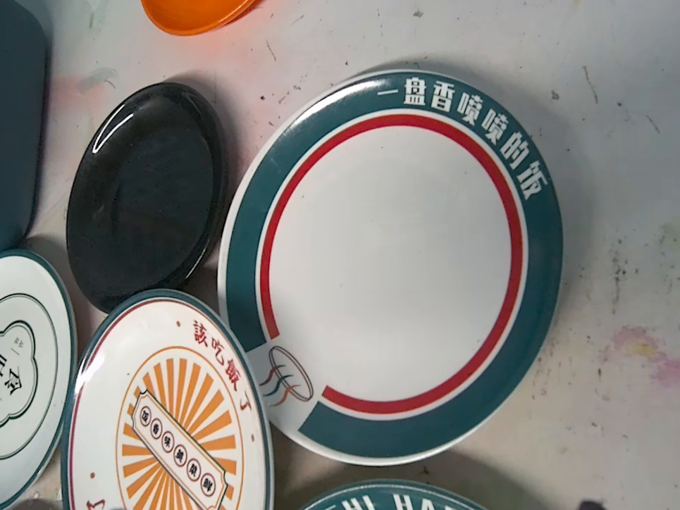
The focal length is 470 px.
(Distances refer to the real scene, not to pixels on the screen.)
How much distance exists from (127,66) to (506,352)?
0.357 m

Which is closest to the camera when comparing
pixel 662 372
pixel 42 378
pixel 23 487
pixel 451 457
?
pixel 662 372

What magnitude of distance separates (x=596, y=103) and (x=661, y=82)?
2.5 centimetres

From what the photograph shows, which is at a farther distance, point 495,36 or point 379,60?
point 379,60

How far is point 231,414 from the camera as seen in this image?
256 mm

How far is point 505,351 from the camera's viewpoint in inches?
7.85

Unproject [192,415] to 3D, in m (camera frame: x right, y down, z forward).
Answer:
(-0.084, 0.086, 0.273)

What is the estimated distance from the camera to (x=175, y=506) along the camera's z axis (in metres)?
0.271

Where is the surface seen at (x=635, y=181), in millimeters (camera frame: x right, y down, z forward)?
(126, -29, 201)

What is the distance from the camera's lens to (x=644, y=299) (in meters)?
0.192

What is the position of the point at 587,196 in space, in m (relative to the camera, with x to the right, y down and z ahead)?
(0.109, -0.024, 0.209)

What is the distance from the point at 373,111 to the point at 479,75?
0.057m

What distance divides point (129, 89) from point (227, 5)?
4.32 inches

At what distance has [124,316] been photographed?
0.300m

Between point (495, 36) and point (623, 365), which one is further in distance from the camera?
point (495, 36)

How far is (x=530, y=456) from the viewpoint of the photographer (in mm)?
201

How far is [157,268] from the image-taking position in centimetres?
31.1

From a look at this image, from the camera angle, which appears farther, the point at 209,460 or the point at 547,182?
the point at 209,460

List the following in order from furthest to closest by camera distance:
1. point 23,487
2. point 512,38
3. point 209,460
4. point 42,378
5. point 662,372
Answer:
point 42,378, point 23,487, point 209,460, point 512,38, point 662,372

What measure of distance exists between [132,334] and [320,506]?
15.9 centimetres

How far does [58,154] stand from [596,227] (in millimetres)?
414

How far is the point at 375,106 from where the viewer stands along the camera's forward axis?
25.5 centimetres

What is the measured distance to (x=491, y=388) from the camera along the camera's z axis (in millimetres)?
198
